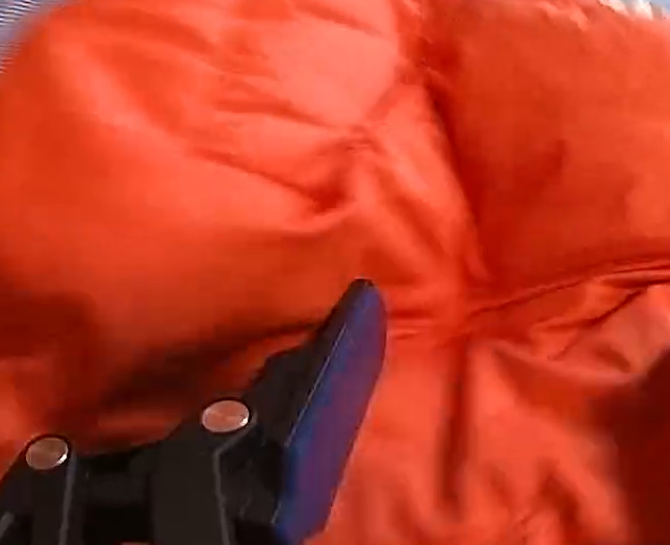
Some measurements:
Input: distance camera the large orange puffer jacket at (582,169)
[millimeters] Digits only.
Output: 128
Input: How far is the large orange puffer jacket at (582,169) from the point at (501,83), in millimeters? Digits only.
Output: 28
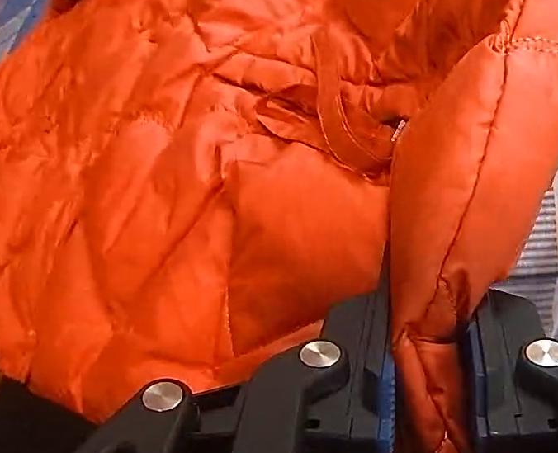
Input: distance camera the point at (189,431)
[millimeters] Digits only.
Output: 76
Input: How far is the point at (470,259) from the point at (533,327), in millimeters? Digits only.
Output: 18
